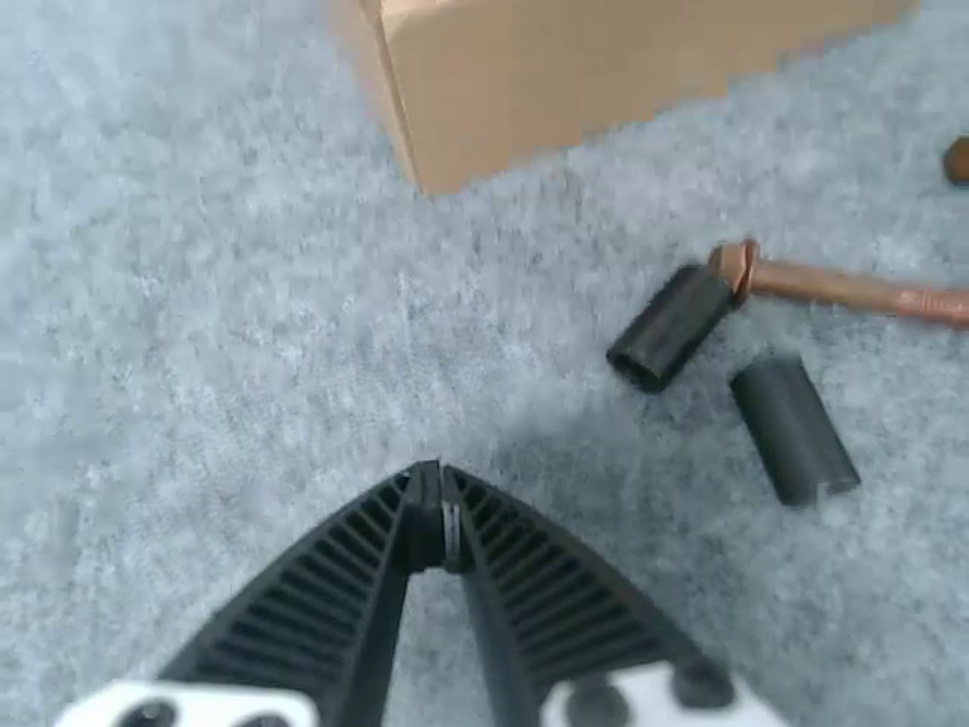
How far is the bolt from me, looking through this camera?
0.18 meters
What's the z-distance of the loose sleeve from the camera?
0.16 meters
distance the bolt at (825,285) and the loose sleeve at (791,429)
0.05 meters
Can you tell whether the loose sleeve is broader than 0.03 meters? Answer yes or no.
No
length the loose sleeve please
0.04 meters
